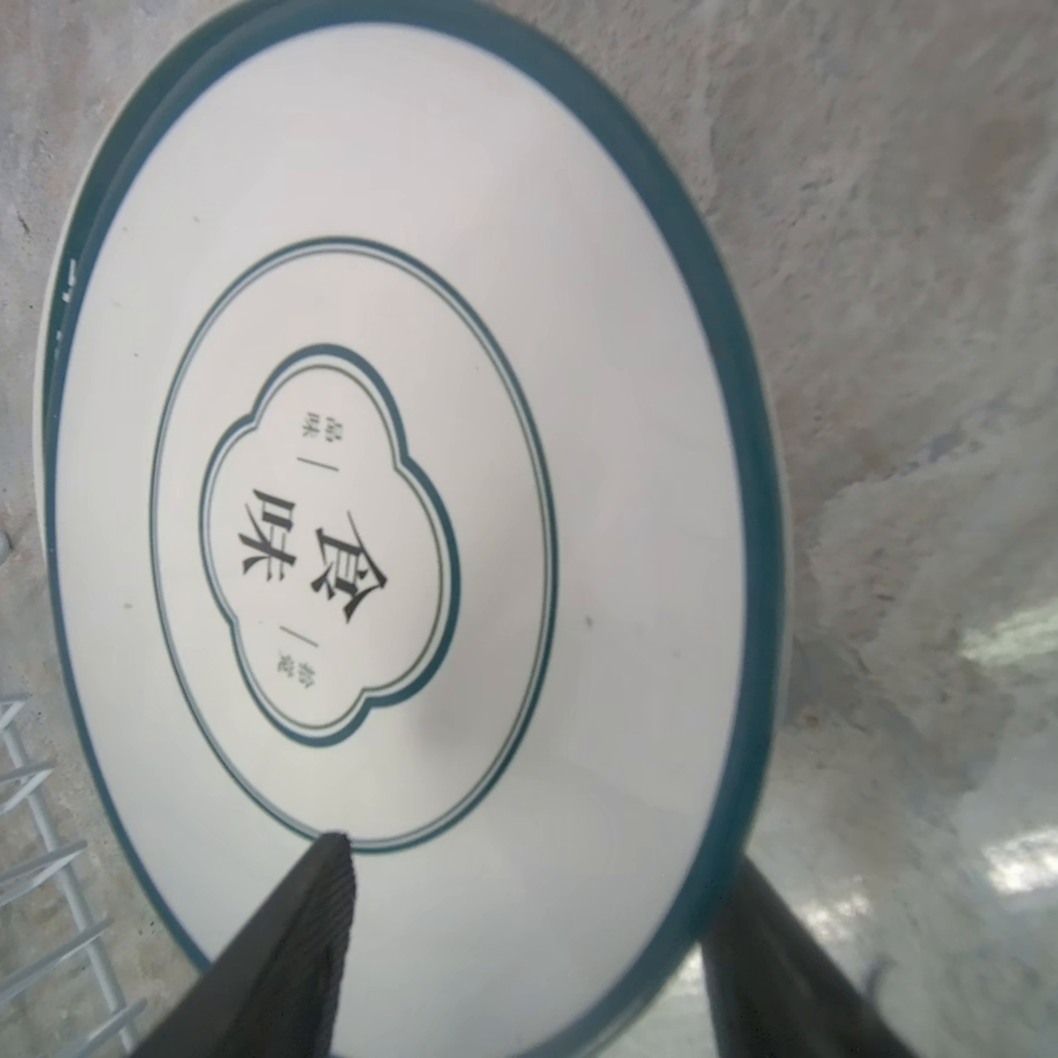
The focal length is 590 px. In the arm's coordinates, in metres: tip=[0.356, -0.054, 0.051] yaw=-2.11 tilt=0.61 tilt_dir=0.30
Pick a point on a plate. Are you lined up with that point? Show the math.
Plate: at (412, 504)
Going straight down, the gripper lands at: (530, 849)
Gap right in the picture ≈ -0.026 m
Gap up in the picture ≈ 0.053 m
Picture right, in the arm's axes = (cos(yaw), sin(yaw)) = (cos(-2.11), sin(-2.11)) = (-0.513, -0.858)
Picture up, in the arm's axes = (-sin(yaw), cos(yaw)) = (0.858, -0.513)
Move = gap right × picture right + gap up × picture up = -0.026 × (-0.513, -0.858) + 0.053 × (0.858, -0.513) = (0.059, -0.005) m
Target = tip + move = (0.356, -0.054) + (0.059, -0.005) = (0.415, -0.059) m
Distance to move = √(0.059² + (-0.005)²) = 0.059 m
Lined up (within 0.02 m)? 0.059 ≥ 0.02, so no
